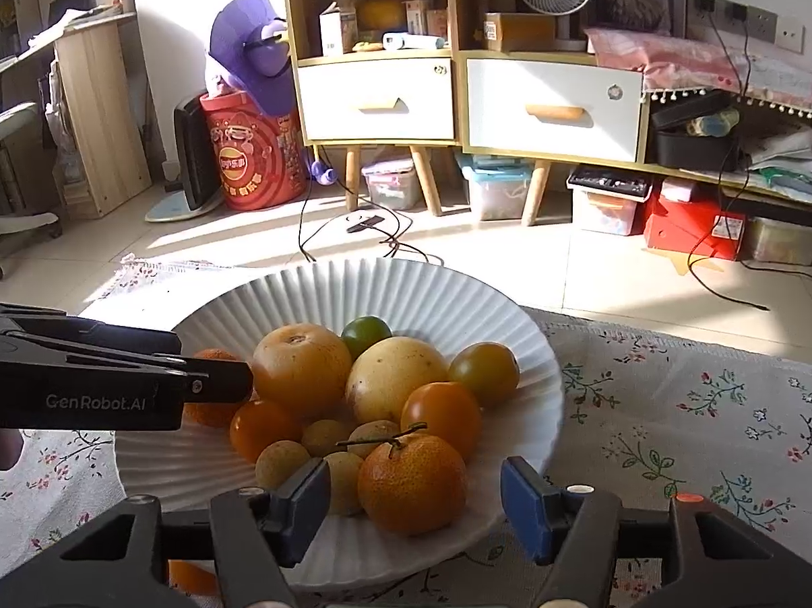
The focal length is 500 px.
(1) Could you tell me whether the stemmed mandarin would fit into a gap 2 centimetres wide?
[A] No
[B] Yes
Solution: [A] No
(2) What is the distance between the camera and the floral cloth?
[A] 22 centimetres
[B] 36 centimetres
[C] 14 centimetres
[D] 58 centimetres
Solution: [A] 22 centimetres
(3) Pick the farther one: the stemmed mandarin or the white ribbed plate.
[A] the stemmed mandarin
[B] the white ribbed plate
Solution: [B] the white ribbed plate
